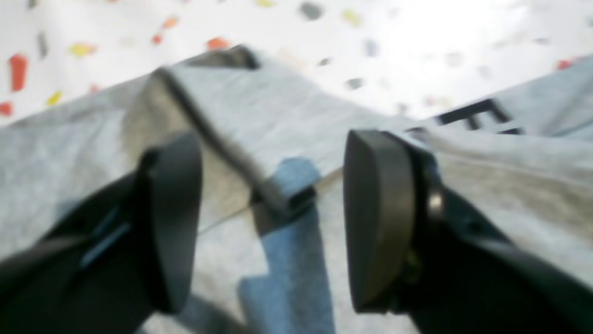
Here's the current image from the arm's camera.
(1) Is the camera more than 34 centimeters away from the T-shirt at pixel 284,329? Write 1 for yes and 0 for no.
Solution: 0
(2) How far from the camera would you say the spot at pixel 247,68 is? Use centimetres. Just the number.
Solution: 21.4
(3) Between the T-shirt at pixel 284,329 and the spot at pixel 290,172, what's the distance? Use centimetres. Just the number.
Solution: 6.3
(4) What is the depth value of the spot at pixel 503,296? Use centimetres. Just the number.
Solution: 6.6
